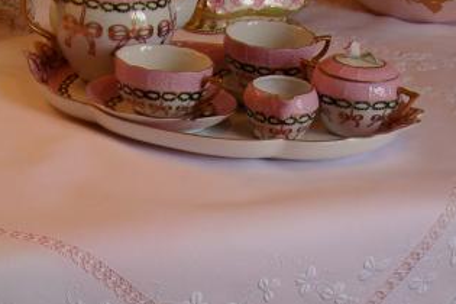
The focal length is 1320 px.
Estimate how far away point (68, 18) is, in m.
1.363
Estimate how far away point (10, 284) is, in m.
1.129
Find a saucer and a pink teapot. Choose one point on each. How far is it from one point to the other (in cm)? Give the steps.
Saucer: pixel (125, 110), depth: about 133.6 cm
Pink teapot: pixel (109, 12), depth: about 134.2 cm
Difference in the image plane: about 10.2 cm
Depth difference = 134.2 - 133.6 = 0.6 cm
Total distance = sqrt(difference in the image plane^2 + depth difference^2) = sqrt(10.2^2 + 0.6^2) = 10.2 cm
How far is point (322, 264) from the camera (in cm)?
119.9
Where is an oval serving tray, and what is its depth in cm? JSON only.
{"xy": [209, 138], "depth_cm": 127.1}
